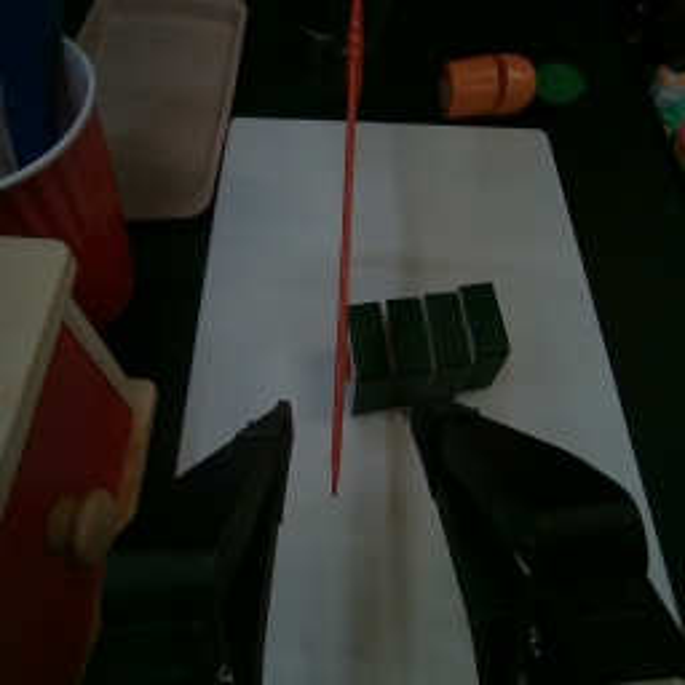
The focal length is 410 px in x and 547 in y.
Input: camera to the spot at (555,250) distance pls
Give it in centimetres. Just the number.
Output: 31.5
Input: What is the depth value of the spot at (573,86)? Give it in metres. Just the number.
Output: 0.393
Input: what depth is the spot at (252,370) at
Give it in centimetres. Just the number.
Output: 27.2
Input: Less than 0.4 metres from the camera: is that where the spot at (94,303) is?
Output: yes
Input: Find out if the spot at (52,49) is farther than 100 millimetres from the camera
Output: yes
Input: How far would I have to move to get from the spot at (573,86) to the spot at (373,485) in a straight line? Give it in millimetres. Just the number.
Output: 354
